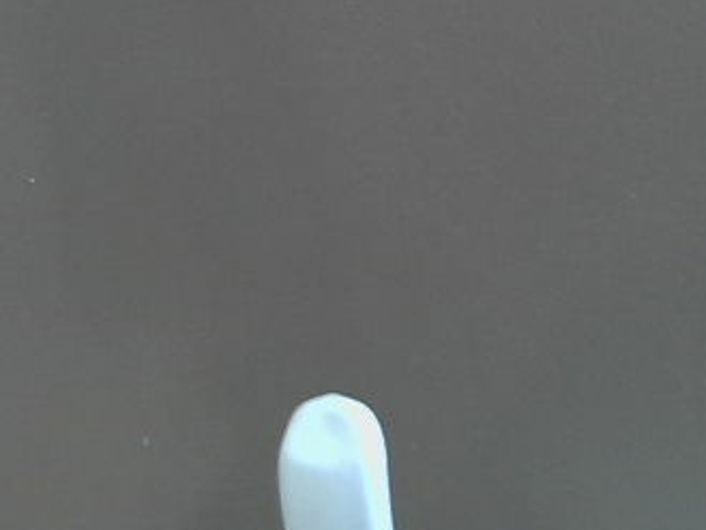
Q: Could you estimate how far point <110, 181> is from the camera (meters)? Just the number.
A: 0.257
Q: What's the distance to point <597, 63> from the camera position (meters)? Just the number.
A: 0.222
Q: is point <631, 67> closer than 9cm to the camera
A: no
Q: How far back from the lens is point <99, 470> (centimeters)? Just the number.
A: 26.1
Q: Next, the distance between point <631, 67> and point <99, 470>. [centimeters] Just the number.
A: 16.6
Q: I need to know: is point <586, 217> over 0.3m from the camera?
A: no
